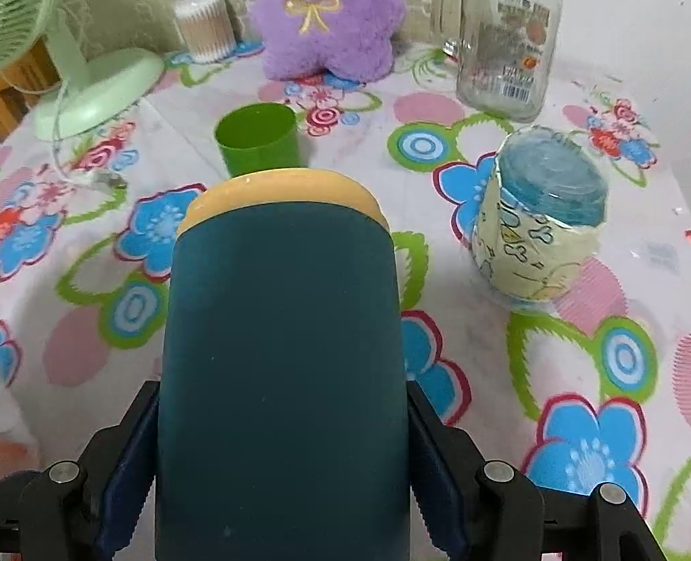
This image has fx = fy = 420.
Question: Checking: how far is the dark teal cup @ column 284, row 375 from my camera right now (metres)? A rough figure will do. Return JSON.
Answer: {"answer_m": 0.08}

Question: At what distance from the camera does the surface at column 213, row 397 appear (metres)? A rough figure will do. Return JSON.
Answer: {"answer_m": 0.08}

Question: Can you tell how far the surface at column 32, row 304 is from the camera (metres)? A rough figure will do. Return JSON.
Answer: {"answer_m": 0.23}

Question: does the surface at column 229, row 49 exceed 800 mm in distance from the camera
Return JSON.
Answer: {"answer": false}

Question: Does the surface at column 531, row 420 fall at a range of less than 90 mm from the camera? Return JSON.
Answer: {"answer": false}

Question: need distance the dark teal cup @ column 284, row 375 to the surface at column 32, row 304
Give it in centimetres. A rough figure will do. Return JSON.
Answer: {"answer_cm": 25}

